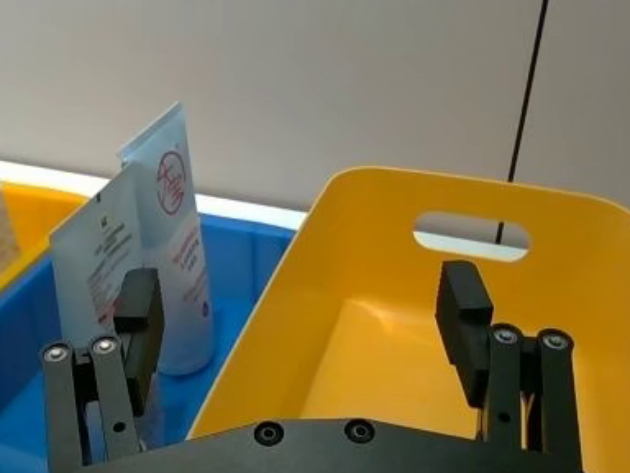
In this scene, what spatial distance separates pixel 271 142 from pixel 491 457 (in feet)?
1.65

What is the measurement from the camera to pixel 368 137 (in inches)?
22.33

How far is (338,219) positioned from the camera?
1.404ft

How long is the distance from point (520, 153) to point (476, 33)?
0.11m

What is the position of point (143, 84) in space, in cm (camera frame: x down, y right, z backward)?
(-14.6, -16.5, -60.7)

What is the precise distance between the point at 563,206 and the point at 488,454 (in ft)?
0.99

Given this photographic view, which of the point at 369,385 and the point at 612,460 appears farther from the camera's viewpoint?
the point at 369,385

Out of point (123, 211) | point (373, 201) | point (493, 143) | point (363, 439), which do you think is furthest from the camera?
point (493, 143)

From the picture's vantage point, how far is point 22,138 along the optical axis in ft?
2.25

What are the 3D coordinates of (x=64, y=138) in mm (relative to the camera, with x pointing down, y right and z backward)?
(-105, -268, -672)

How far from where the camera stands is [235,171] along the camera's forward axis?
0.63 m

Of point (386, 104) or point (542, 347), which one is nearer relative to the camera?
point (542, 347)

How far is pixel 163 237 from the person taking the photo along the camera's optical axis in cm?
37.0

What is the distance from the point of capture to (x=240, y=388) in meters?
0.30

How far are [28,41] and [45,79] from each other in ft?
0.13

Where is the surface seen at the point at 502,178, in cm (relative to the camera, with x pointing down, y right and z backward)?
(-4.9, 15.6, -54.8)

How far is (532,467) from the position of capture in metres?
0.12

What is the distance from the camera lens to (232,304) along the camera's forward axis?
502 millimetres

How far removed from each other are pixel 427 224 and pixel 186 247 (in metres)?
0.27

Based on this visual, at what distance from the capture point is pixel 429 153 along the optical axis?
0.56 meters

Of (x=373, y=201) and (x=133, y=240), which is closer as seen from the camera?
(x=133, y=240)

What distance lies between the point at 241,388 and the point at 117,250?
0.10 m

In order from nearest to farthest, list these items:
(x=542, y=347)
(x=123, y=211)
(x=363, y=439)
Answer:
(x=363, y=439)
(x=542, y=347)
(x=123, y=211)
